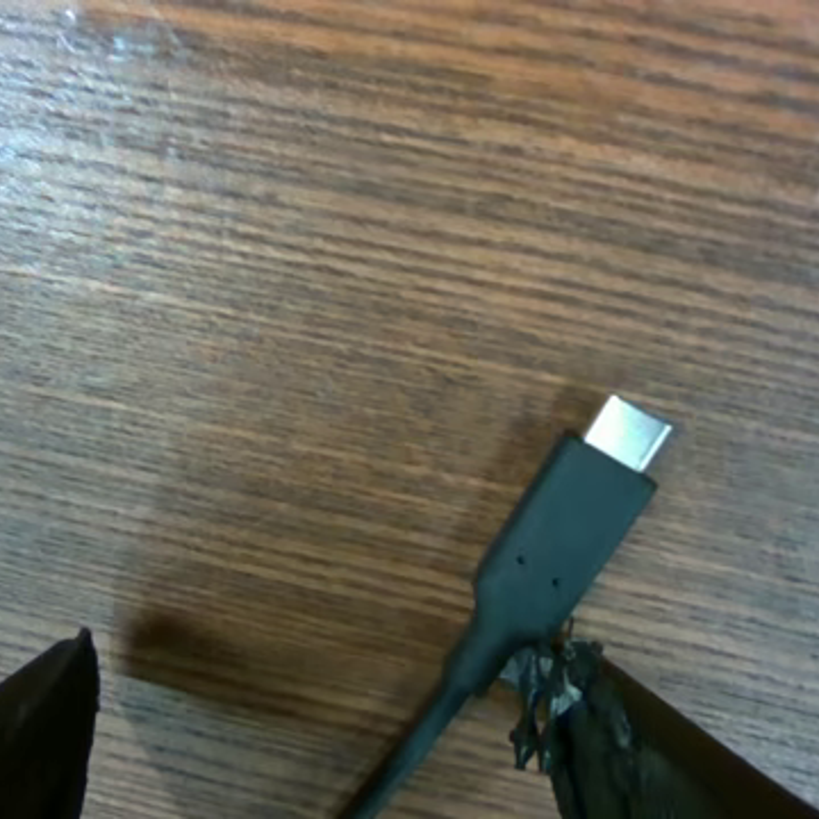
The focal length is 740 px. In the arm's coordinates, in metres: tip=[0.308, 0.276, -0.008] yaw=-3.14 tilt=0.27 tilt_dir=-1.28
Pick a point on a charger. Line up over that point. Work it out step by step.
Charger: pixel (565, 528)
Where the gripper would land: (326, 658)
Gap right in the picture ≈ 0.029 m
Gap up in the picture ≈ 0.021 m
Picture right, in the arm's axes = (cos(yaw), sin(yaw)) = (cos(-3.14), sin(-3.14)) = (-1.000, -0.002)
Picture up, in the arm's axes = (-sin(yaw), cos(yaw)) = (0.002, -1.000)
Move = gap right × picture right + gap up × picture up = 0.029 × (-1.000, -0.002) + 0.021 × (0.002, -1.000) = (-0.029, -0.021) m
Goal = tip + move = (0.308, 0.276) + (-0.029, -0.021) = (0.279, 0.255) m
Length of the move = √((-0.029)² + (-0.021)²) = 0.036 m
Lined up to begin with (within 0.02 m)? 0.036 ≥ 0.02, so no
